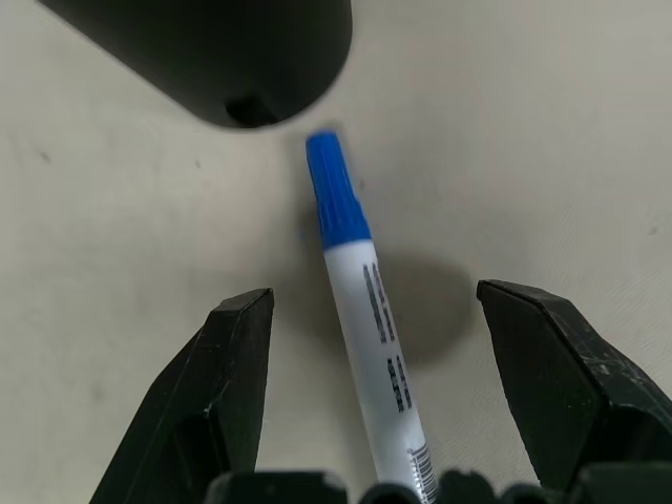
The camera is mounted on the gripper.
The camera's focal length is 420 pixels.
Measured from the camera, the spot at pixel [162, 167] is 5.5 inches away.
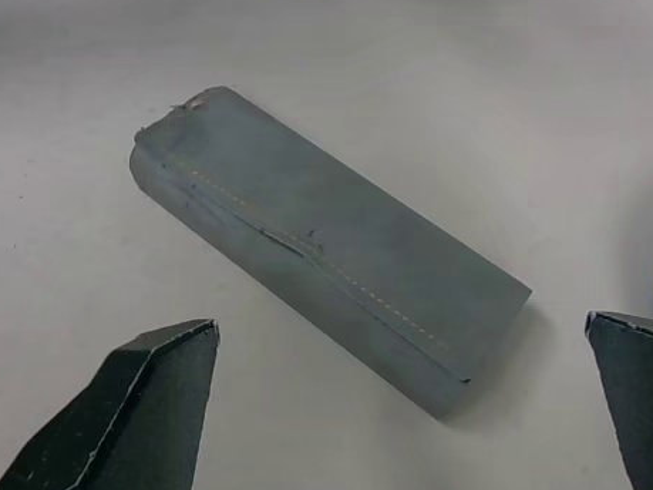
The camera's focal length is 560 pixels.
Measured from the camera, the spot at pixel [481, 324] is 5.8 inches away.
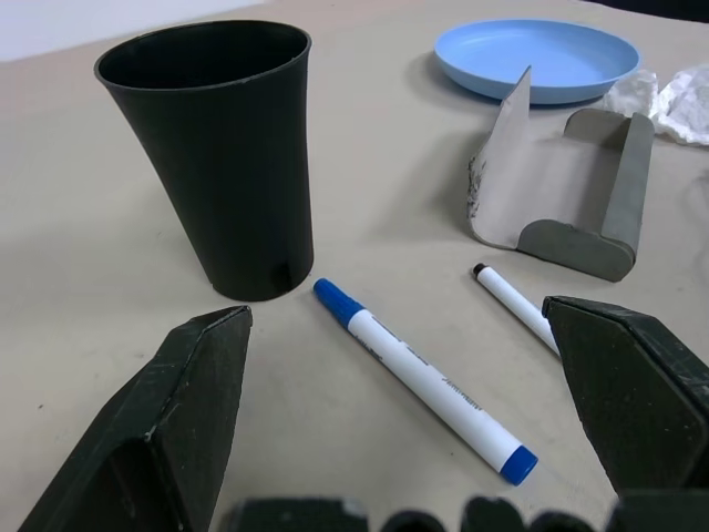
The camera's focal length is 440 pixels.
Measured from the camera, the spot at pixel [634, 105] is 13.9 inches away.
